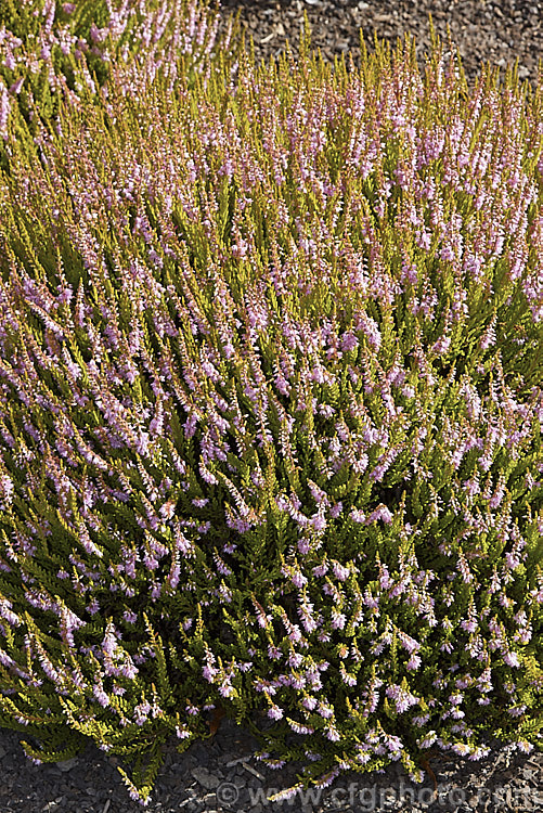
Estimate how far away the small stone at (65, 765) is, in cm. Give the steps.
Edges: (56, 767), (78, 760)
Real size ≈ 7.7 cm
Size in the image = √((78 - 56)² + (767 - 760)²) = 23 px
Focal length ≈ 830 px
Depth = focal length × real size / size in the image = 830 × 7.7 / 23 = 277.9 cm
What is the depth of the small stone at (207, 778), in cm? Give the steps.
Edges: (193, 769), (217, 788)
Real size ≈ 9.6 cm
Size in the image = √((217 - 193)² + (788 - 769)²) = 31 px
Depth = focal length × real size / size in the image = 830 × 9.6 / 31 = 257.0 cm
